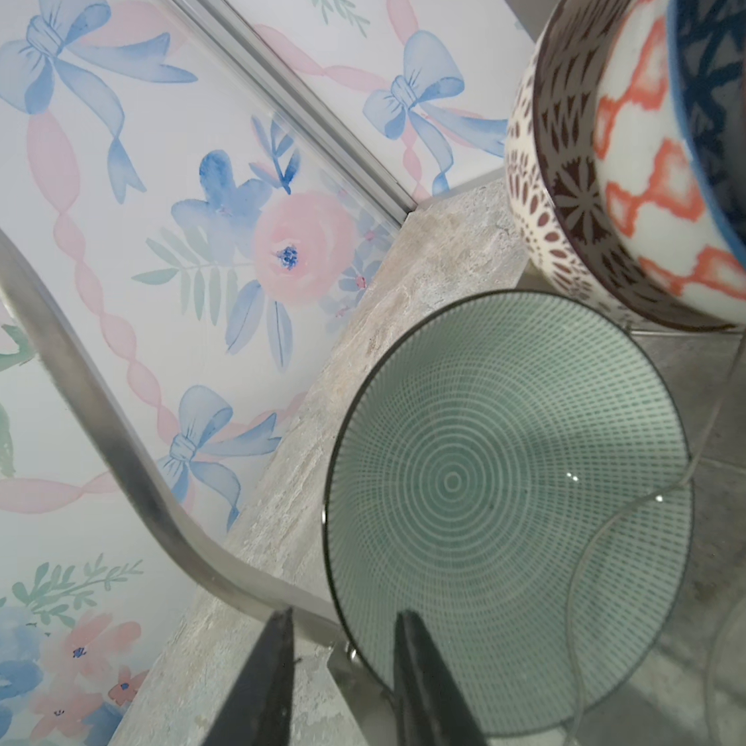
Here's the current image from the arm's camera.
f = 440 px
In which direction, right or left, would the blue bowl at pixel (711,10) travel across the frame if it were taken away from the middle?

right

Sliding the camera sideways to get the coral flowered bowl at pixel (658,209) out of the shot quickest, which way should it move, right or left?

left

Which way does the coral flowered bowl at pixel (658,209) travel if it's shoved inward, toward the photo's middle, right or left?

left

